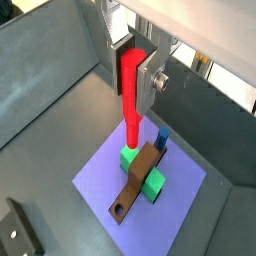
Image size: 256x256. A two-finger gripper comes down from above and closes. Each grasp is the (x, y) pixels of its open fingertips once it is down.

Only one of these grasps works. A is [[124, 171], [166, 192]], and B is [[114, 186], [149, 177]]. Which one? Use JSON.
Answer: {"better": "A", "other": "finger_hits_object"}

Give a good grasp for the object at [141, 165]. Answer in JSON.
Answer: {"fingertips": [[129, 162], [166, 191]]}

